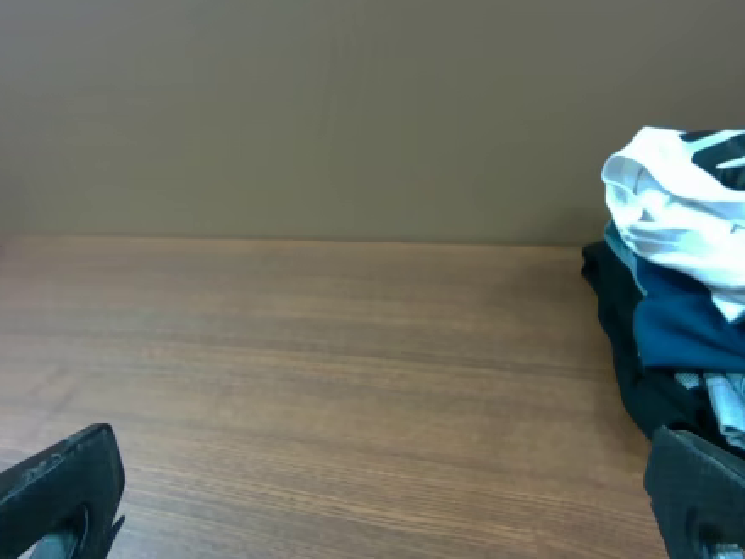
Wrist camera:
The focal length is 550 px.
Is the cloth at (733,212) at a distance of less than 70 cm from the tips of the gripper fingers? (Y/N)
Y
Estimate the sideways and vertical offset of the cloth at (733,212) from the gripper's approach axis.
right 21.0 cm and down 4.8 cm
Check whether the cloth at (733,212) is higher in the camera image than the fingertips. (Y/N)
Y
